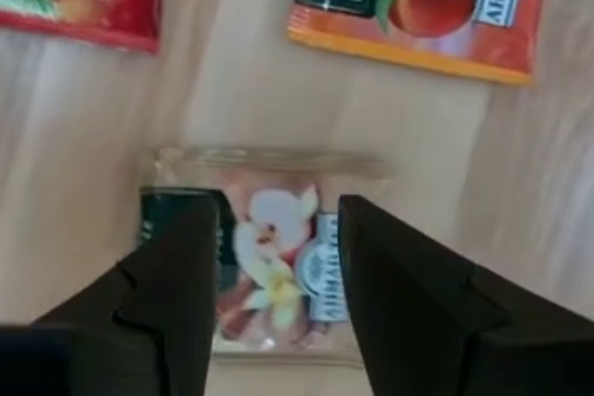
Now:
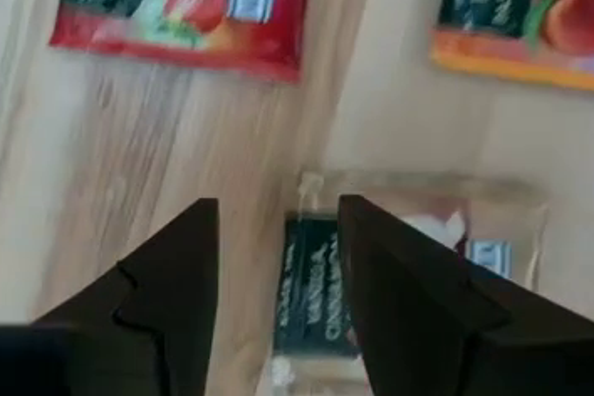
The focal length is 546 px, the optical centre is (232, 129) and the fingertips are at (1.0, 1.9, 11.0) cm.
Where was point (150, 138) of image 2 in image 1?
out of view
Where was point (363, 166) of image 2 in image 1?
[221, 141]
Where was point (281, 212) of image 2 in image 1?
[137, 187]
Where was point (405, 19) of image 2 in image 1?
out of view
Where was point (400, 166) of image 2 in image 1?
[257, 141]
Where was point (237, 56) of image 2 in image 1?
[92, 24]
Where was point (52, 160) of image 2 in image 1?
out of view
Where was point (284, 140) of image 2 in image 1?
[141, 113]
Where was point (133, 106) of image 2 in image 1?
out of view
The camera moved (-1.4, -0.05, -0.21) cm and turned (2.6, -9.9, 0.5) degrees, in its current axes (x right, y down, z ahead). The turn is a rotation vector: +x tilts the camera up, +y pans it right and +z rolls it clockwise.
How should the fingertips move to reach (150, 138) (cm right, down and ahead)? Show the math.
Match in image 1: out of view, so can't triangulate
Depth: about 16.5 cm
Right of the camera = (x - centre x) * depth / focal length = (150 - 232) * 16.5 / 546 = -2.5 cm
Down from the camera = (y - centre y) * depth / focal length = (138 - 129) * 16.5 / 546 = 0.3 cm
From the fingertips = (right, down, depth) - fingertips = (-2.5, 0.3, 16.5) - (1.0, 1.9, 11.0) = (-3.5, -1.6, 5.5) cm
Between the fingers? no
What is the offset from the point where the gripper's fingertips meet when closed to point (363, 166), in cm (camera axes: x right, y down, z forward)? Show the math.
Match in image 1: (221, 141)
Lens distortion: small
With the camera's turn undone = (221, 141) rotated by (-2.6, 9.9, -0.5) degrees = (316, 166)
Disparity in x = 316 - 363 = -47 px
Pixels from centre = 316 - 232 = 84 px
Depth = (focal length * move right - pixels from centre * move ahead) / disparity = (546 * (-1.4) - 84 * (-0.21)) / (-47) = (-764.4 - (-17.64)) / (-47) = -746.76 / (-47) = 15.9 cm
Right of the camera = (x - centre x) * depth / focal length = (363 - 232) * 15.9 / 546 = 3.8 cm
Down from the camera = (y - centre y) * depth / focal length = (166 - 129) * 15.9 / 546 = 1.1 cm
From the fingertips = (right, down, depth) - fingertips = (3.8, 1.1, 15.9) - (1.0, 1.9, 11.0) = (2.8, -0.8, 4.9) cm
Between the fingers? no
